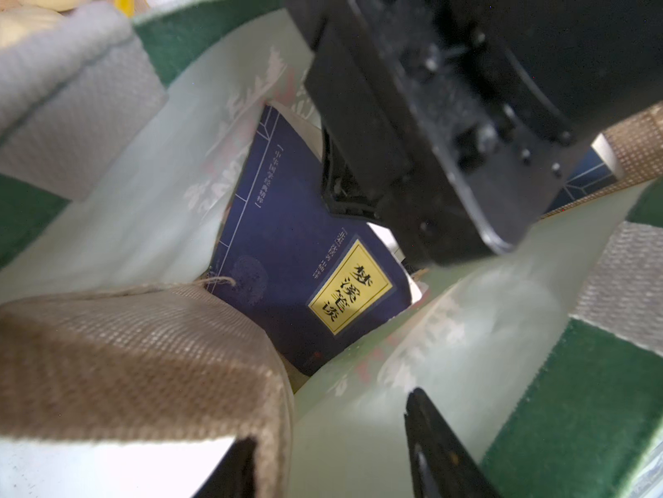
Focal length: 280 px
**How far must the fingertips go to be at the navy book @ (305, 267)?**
10.1 cm.

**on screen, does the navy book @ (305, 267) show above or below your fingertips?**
Above.

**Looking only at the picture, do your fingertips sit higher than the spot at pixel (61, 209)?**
No.

